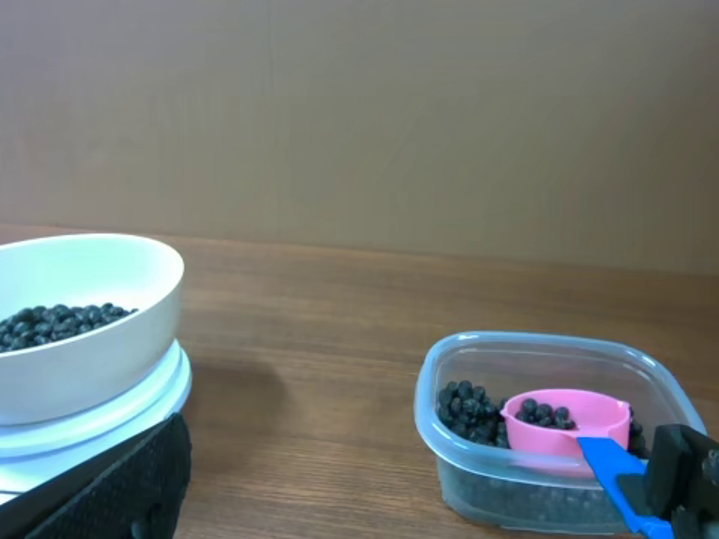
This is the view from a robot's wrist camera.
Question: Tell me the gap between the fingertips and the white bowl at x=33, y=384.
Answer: 26.9 cm

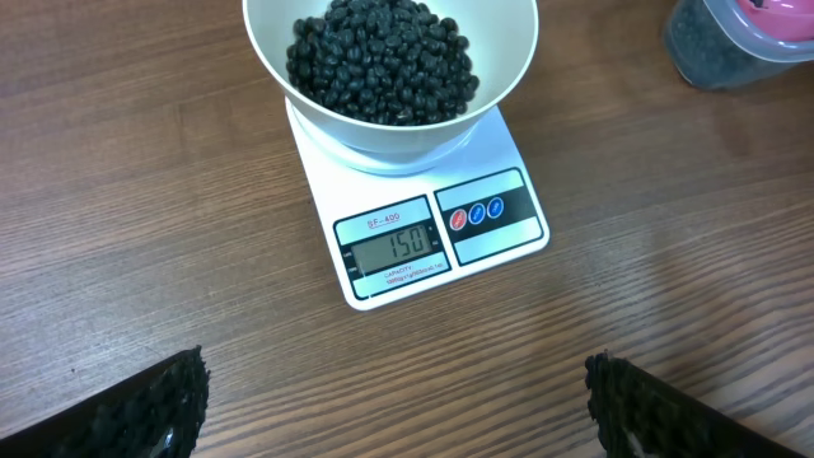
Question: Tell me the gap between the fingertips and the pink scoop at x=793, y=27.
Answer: 39.8 cm

